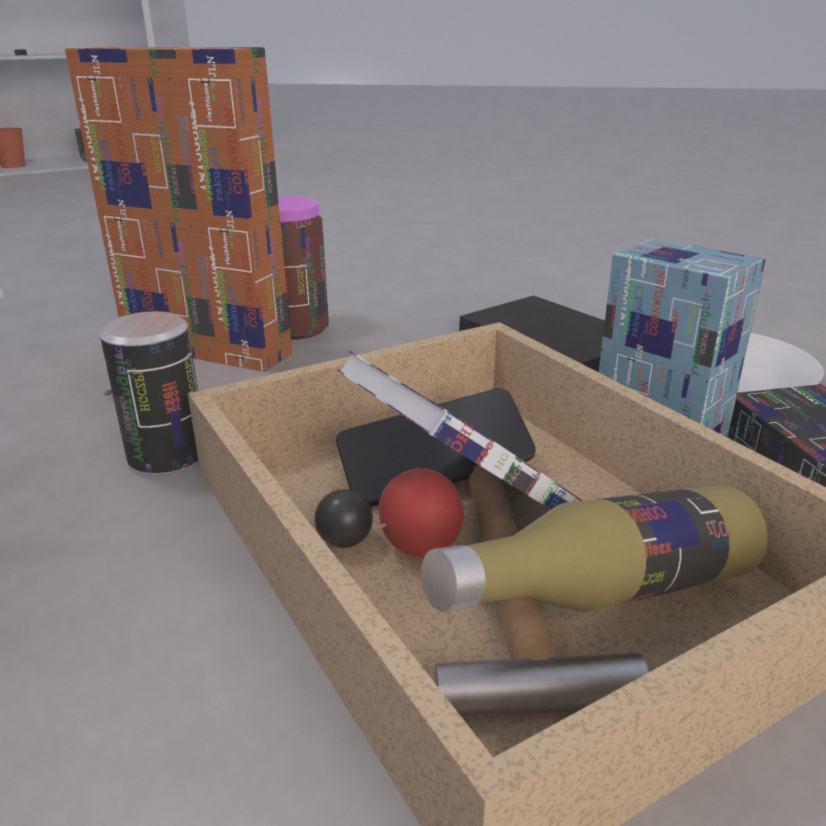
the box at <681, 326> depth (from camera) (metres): 0.577
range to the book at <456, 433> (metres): 0.404
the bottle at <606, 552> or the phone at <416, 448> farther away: phone
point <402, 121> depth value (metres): 2.889
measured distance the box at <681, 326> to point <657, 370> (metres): 0.044
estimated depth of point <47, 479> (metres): 0.609
